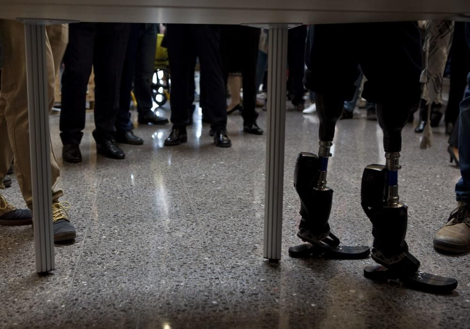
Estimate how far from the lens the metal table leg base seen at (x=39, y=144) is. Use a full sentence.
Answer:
The camera sees the metal table leg base seen at (x=39, y=144) at a depth of 7.9 feet.
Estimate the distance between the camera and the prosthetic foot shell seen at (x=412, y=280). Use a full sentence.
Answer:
From where the picture was taken, the prosthetic foot shell seen at (x=412, y=280) is about 8.0 feet away.
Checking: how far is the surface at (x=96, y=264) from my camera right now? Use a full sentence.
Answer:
The surface at (x=96, y=264) appears at a camera distance of 8.5 feet.
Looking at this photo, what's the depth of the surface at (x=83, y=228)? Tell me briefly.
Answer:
The depth at the surface at (x=83, y=228) is 9.7 feet.
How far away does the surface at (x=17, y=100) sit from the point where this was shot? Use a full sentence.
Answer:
The range from the camera to the surface at (x=17, y=100) is 9.2 feet.
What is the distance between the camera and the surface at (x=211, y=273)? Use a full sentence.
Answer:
From where the picture was taken, the surface at (x=211, y=273) is about 8.3 feet away.
